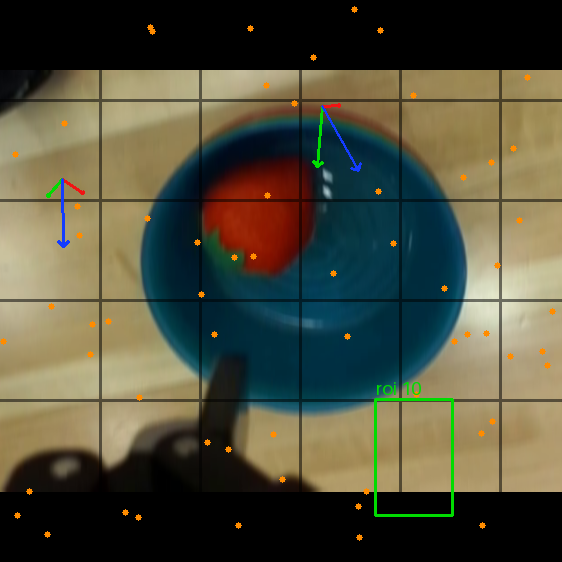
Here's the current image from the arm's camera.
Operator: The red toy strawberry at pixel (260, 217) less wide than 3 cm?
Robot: no
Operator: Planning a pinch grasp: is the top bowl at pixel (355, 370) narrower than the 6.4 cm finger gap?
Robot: no
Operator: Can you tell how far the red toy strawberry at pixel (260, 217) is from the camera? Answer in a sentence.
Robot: As far as I can tell, the red toy strawberry at pixel (260, 217) is 24.8 cm from the camera.
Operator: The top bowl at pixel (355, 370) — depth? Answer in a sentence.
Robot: The top bowl at pixel (355, 370) is at a depth of 28.6 cm.
